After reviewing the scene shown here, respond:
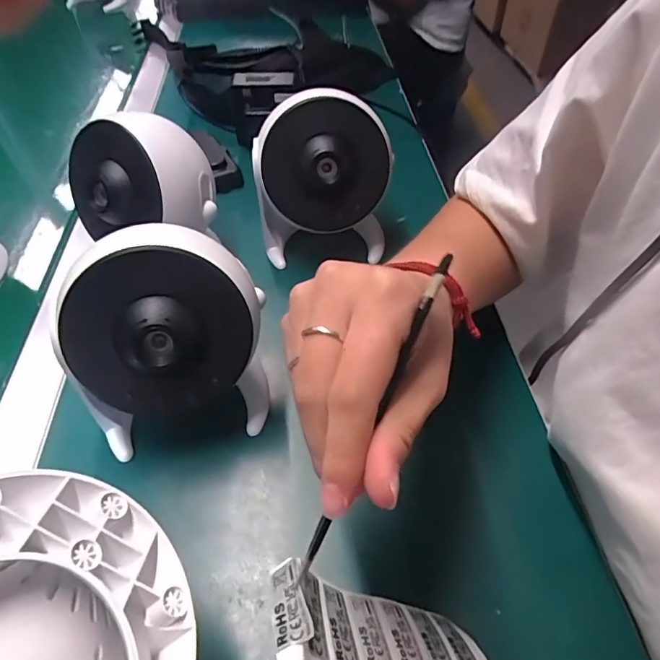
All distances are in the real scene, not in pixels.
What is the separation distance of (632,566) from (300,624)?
0.557 feet

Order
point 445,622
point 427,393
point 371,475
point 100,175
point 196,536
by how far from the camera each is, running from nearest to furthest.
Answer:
point 371,475 → point 427,393 → point 445,622 → point 196,536 → point 100,175

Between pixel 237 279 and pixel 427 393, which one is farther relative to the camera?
pixel 237 279

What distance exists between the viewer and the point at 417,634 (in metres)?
0.232

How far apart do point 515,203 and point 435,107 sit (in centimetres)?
137.7

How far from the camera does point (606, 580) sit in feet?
0.933

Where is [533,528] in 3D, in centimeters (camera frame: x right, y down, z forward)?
(13.0, 12.6, 31.5)

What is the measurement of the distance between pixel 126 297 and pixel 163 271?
25mm

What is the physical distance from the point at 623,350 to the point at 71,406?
0.347m

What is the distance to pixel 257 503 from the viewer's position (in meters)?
0.316

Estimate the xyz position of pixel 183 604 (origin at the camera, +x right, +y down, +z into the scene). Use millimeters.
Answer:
(-59, 110, 199)

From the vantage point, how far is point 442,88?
1.531 meters

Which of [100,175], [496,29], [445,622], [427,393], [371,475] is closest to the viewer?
[371,475]

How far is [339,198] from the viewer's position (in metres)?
0.415

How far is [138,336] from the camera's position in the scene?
0.903 feet

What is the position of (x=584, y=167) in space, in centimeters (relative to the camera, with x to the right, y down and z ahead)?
(13.8, -8.8, 26.9)

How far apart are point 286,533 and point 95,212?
27.9 centimetres

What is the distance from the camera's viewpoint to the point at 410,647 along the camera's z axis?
0.222 meters

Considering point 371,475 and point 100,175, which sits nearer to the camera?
point 371,475

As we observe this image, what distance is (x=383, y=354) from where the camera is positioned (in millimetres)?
176

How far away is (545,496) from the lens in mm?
324

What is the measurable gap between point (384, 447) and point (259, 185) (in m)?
0.309
